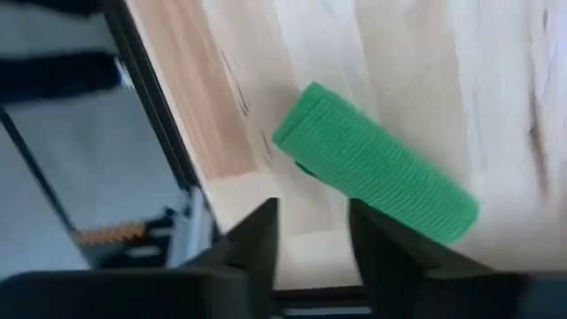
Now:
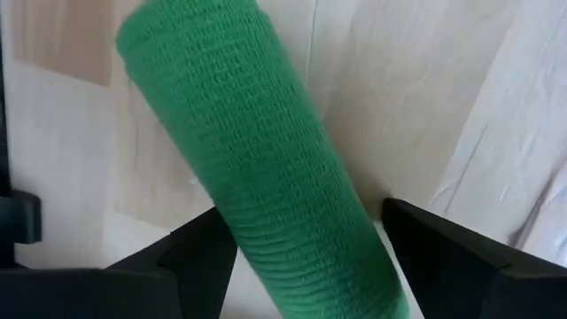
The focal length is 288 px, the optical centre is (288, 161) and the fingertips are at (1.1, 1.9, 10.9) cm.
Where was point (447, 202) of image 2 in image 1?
[478, 135]
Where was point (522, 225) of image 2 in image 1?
[533, 122]
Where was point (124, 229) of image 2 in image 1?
[309, 244]
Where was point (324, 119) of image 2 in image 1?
[381, 124]
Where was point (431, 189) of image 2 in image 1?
[463, 133]
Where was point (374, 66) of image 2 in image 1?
[391, 88]
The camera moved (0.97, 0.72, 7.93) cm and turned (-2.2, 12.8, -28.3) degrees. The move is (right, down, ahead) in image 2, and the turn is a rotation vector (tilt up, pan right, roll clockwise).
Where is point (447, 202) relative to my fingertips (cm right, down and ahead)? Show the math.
Match in image 1: (478, 135)
Lens distortion: small
With the camera's turn undone = (478, 135) rotated by (2.2, -12.8, 28.3) degrees = (392, 196)
Disparity in x = 392 - 447 = -55 px
Pixels from centre = 392 - 288 = 104 px
Depth = (focal length * move right - pixels from centre * move ahead) / disparity = (288 * 0.97 - 104 * 7.93) / (-55) = (279.36 - 824.72) / (-55) = -545.36 / (-55) = 9.9 cm
Right of the camera = (x - centre x) * depth / focal length = (447 - 288) * 9.9 / 288 = 5.5 cm
Down from the camera = (y - centre y) * depth / focal length = (202 - 161) * 9.9 / 288 = 1.4 cm
Offset = (right, down, depth) - fingertips = (5.5, 1.4, 9.9) - (1.1, 1.9, 10.9) = (4.4, -0.5, -1.0) cm
Would closing now pinch that exact spot? maybe
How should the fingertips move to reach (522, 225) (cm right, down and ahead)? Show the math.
Match in image 1: (533, 122)
Lens distortion: small
With the camera's turn undone = (533, 122) rotated by (2.2, -12.8, 28.3) degrees = (434, 207)
Disparity in x = 434 - 522 = -88 px
Pixels from centre = 434 - 288 = 146 px
Depth = (focal length * move right - pixels from centre * move ahead) / disparity = (288 * 0.97 - 146 * 7.93) / (-88) = (279.36 - 1157.78) / (-88) = -878.42 / (-88) = 10.0 cm
Right of the camera = (x - centre x) * depth / focal length = (522 - 288) * 10.0 / 288 = 8.1 cm
Down from the camera = (y - centre y) * depth / focal length = (225 - 161) * 10.0 / 288 = 2.2 cm
Offset = (right, down, depth) - fingertips = (8.1, 2.2, 10.0) - (1.1, 1.9, 10.9) = (7.0, 0.3, -0.9) cm
Would closing now pinch that exact spot? no
